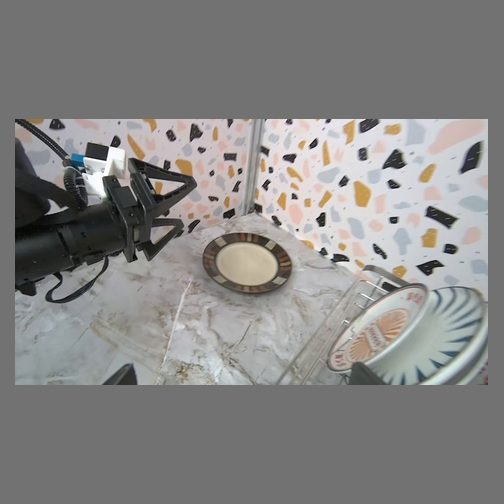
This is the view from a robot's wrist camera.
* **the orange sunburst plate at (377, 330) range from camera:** 34.2 cm.
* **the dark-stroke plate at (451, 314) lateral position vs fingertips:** 25.2 cm to the right.
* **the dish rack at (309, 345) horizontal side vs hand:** Right.
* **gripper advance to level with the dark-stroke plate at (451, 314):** 13.5 cm.
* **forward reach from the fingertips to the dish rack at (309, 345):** 22.4 cm.
